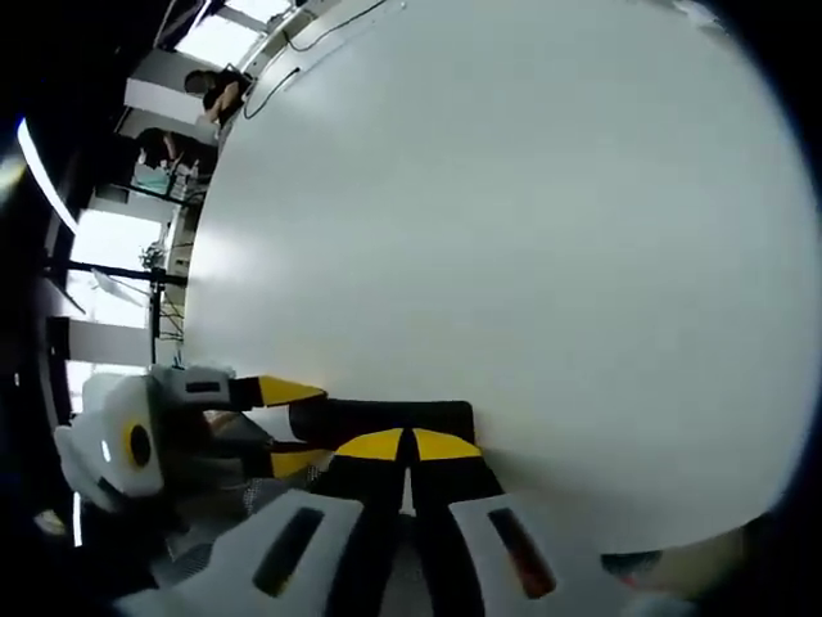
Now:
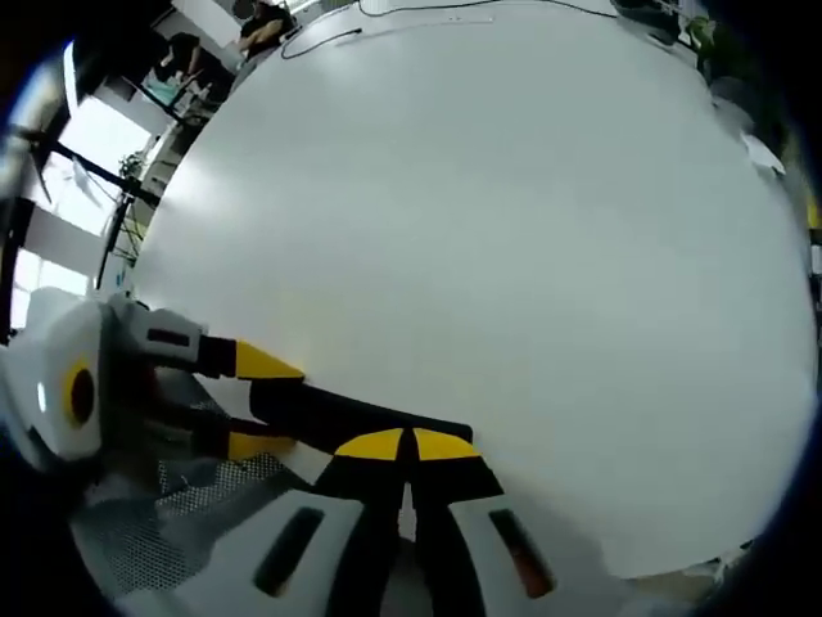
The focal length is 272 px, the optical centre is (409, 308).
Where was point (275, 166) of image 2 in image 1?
[269, 216]
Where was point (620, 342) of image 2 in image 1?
[620, 270]
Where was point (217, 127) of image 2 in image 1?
[215, 197]
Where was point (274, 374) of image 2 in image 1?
[297, 396]
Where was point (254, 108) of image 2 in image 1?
[240, 170]
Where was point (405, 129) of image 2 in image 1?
[358, 143]
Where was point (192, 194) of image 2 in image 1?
[212, 263]
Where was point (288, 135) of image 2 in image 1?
[272, 185]
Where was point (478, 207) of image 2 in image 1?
[434, 188]
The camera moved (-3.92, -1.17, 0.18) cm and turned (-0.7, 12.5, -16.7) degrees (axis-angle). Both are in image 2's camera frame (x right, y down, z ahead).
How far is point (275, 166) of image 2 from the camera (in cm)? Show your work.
In image 1: (269, 216)
Lens distortion: too large to triangulate
Depth ≈ 23.6 cm
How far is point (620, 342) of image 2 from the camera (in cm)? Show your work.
In image 1: (620, 270)
Lens distortion: too large to triangulate
Depth ≈ 11.3 cm
